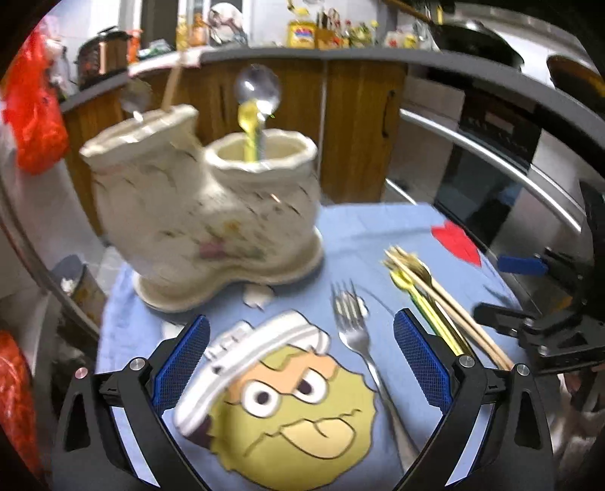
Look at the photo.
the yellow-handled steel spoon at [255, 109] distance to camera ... 16.8cm
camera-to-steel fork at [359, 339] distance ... 17.6cm
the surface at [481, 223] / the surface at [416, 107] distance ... 33.3cm
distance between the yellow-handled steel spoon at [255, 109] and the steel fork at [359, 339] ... 21.0cm
